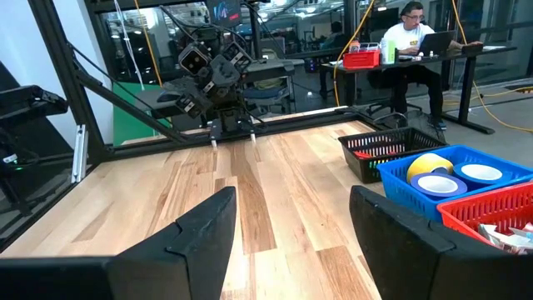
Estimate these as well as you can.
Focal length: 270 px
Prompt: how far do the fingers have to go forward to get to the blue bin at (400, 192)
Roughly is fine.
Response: 218 mm

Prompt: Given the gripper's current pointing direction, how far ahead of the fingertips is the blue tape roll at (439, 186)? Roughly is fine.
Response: 203 mm

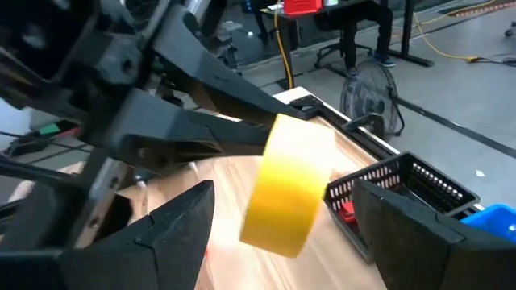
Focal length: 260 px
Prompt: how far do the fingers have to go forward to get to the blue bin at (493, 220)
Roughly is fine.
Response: 137 mm

